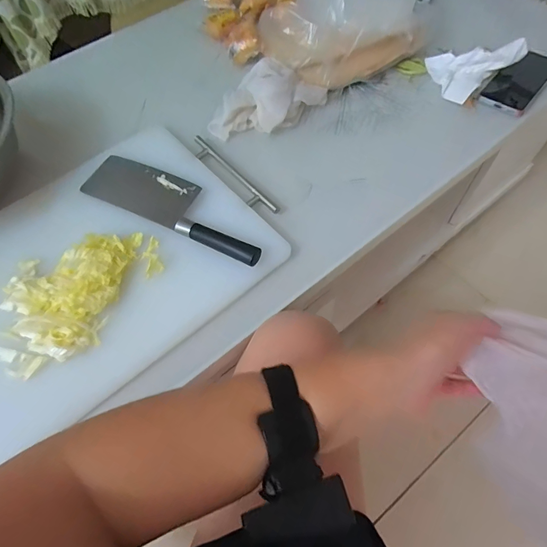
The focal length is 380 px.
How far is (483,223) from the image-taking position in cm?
103.4

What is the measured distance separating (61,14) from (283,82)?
40.50 inches

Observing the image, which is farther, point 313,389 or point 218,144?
point 218,144

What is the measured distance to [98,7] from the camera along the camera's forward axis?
48.67 inches

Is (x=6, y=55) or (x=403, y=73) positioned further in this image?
(x=6, y=55)

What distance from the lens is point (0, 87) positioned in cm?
51.8

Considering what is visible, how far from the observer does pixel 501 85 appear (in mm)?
670

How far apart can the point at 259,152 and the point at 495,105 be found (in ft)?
1.255

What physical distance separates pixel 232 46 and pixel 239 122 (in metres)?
0.170

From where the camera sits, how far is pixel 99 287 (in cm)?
45.6

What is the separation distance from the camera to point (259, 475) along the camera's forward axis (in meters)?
0.248

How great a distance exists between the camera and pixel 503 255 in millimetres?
982

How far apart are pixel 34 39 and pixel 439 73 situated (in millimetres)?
1224

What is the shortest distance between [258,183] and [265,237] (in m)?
0.101

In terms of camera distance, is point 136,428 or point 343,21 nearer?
point 136,428

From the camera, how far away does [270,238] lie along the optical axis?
50.6 centimetres

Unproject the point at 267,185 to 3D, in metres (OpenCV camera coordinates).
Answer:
(-0.009, -0.128, 0.561)

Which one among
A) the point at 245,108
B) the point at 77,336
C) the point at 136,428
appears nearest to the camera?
the point at 136,428

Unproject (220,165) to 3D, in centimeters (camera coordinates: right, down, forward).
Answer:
(-8.0, -16.2, 57.6)

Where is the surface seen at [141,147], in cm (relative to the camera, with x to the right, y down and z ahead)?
(-21.4, -20.5, 62.3)

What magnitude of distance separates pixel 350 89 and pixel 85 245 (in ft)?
1.619

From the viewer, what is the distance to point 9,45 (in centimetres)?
120.7

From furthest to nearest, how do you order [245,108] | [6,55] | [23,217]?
[6,55]
[245,108]
[23,217]
